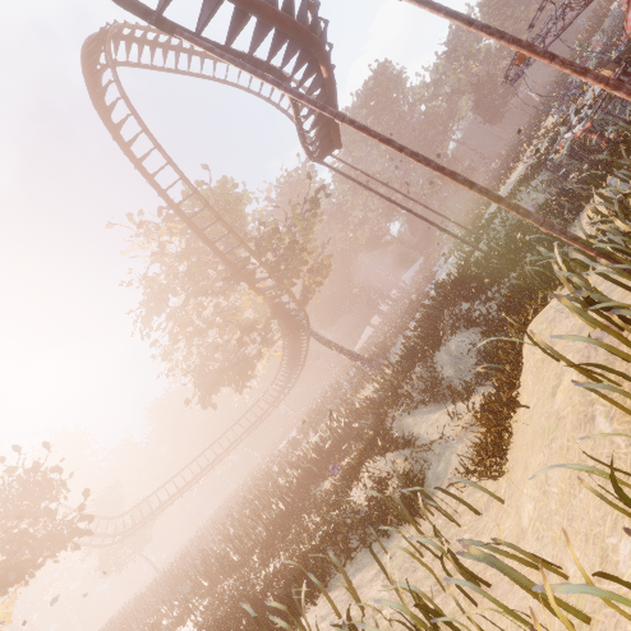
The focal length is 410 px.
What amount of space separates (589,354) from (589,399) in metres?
0.76

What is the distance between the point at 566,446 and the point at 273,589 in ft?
21.9

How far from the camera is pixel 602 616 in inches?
136

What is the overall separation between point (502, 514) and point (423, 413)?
6.43 metres

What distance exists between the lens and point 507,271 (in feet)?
51.0

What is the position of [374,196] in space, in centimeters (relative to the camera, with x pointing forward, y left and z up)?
(7790, -1141, 2334)

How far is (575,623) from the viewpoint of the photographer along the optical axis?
3808mm

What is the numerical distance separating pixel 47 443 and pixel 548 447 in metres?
17.4

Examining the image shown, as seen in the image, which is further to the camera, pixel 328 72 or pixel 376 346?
pixel 376 346

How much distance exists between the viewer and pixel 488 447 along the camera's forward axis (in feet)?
25.7

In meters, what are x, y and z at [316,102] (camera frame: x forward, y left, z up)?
(7.30, -0.01, 3.94)

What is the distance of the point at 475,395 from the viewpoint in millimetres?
11664

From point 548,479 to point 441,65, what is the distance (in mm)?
77428

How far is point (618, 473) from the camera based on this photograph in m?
3.94

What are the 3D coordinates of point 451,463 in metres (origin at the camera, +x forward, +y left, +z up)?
(9.68, -3.11, -3.34)

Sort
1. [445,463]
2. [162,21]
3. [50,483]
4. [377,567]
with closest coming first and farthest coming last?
[162,21] < [377,567] < [445,463] < [50,483]

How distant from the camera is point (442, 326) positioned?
15454mm

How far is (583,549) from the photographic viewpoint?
4100 millimetres

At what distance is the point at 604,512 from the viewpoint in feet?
12.9

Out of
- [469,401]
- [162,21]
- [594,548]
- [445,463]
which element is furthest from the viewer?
[469,401]

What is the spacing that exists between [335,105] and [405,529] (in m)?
13.0

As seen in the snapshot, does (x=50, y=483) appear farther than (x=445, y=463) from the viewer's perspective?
Yes

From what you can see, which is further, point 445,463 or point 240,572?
point 240,572
